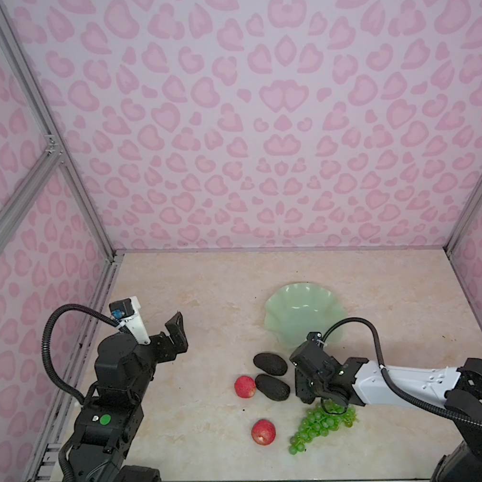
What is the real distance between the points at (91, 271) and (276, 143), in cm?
72.4
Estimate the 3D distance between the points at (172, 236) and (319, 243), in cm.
51.3
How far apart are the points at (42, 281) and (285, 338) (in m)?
0.653
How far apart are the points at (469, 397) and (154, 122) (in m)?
0.920
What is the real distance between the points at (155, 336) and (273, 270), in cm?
60.1
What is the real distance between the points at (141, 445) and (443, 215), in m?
1.112
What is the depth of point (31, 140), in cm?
87.4
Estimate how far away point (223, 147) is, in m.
0.988
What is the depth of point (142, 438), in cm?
84.5
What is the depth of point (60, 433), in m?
0.873
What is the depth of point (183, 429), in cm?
86.0
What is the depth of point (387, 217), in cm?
116.9
